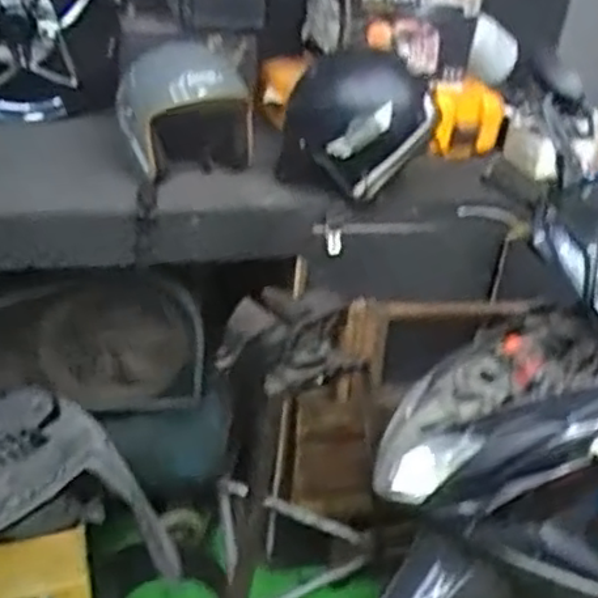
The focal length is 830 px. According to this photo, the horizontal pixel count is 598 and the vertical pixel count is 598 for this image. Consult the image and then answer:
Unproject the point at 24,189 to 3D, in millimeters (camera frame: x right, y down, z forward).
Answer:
(-488, -192, 1512)

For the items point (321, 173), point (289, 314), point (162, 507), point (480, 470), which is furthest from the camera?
point (162, 507)

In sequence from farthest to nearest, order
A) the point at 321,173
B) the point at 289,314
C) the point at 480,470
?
1. the point at 321,173
2. the point at 289,314
3. the point at 480,470

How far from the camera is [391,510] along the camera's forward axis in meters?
1.82

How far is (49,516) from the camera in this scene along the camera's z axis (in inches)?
61.75

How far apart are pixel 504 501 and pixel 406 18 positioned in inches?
41.01

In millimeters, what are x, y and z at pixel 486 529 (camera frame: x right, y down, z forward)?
(278, 342, 1201)

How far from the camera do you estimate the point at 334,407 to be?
168.5cm

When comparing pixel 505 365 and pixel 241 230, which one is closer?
pixel 505 365

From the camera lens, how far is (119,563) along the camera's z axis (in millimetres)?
1780

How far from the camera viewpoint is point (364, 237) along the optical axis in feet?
5.31

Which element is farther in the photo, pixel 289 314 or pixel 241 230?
pixel 241 230

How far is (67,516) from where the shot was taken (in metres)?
1.57

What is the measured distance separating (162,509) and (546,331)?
995mm

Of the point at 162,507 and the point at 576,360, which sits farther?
the point at 162,507

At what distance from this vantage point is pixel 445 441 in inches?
50.98

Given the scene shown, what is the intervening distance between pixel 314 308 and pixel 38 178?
570 mm

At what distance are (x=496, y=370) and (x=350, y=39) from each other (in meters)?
0.74

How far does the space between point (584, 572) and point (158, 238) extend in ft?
2.98

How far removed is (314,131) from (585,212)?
50.6cm

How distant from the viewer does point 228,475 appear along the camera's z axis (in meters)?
1.82

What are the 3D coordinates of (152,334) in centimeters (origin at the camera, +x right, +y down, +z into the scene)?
(-29.9, 7.4, 170.6)

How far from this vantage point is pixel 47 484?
152.7cm
